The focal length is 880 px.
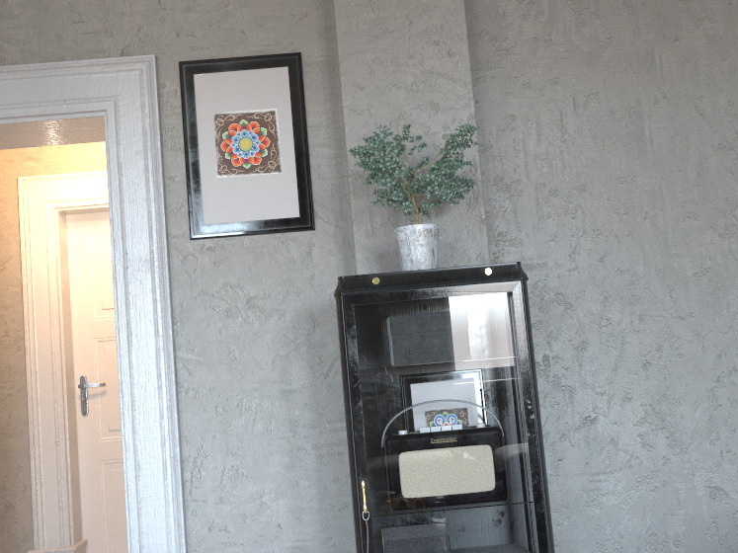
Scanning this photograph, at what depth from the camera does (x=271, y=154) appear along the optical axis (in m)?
3.24

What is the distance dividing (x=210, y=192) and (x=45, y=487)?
253cm

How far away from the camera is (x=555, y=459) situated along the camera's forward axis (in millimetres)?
3168

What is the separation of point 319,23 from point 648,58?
125cm

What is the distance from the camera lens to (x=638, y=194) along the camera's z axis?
128 inches

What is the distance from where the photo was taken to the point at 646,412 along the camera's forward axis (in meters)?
3.19

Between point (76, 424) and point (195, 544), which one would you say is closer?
point (195, 544)

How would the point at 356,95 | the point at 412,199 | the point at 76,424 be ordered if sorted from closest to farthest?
1. the point at 412,199
2. the point at 356,95
3. the point at 76,424

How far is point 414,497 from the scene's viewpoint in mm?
2535

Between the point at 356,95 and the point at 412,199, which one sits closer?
the point at 412,199

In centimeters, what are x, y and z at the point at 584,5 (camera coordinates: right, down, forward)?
(82, -103, 332)

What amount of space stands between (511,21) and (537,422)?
1.58 m

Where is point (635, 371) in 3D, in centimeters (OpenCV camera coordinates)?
(97, 35, 320)

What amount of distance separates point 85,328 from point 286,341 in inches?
93.6

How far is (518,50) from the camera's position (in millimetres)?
3296

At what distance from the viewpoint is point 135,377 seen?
3.15 m

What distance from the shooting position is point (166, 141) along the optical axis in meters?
3.24

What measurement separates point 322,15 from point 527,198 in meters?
1.04

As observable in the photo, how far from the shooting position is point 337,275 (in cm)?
321

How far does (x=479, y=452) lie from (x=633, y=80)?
1.61 m

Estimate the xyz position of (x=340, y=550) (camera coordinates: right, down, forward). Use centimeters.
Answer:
(-10, 97, 313)

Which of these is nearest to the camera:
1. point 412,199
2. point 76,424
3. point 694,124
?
point 412,199

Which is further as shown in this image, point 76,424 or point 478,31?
point 76,424
